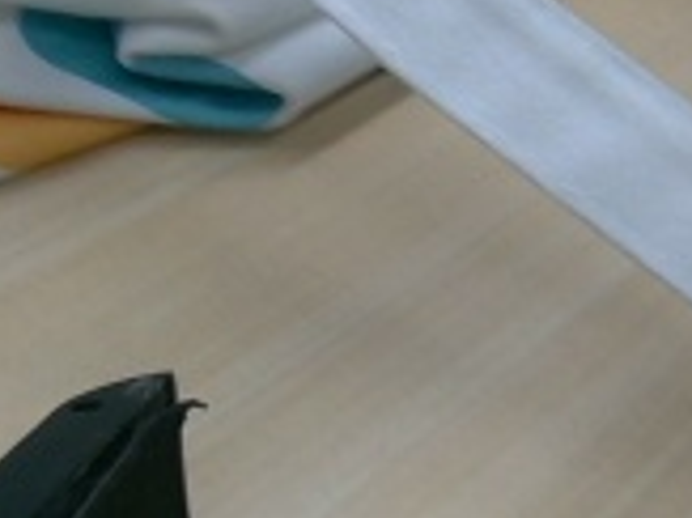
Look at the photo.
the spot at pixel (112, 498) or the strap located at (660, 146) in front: the spot at pixel (112, 498)
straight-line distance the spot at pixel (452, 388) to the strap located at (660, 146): 6.0 centimeters
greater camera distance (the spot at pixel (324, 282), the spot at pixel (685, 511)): the spot at pixel (324, 282)
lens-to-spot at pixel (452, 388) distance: 17.5 centimeters
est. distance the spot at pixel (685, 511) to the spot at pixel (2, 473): 12.2 centimeters
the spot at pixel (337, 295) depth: 19.0 centimeters
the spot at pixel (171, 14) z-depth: 20.3 centimeters
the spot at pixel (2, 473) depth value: 7.8 centimeters
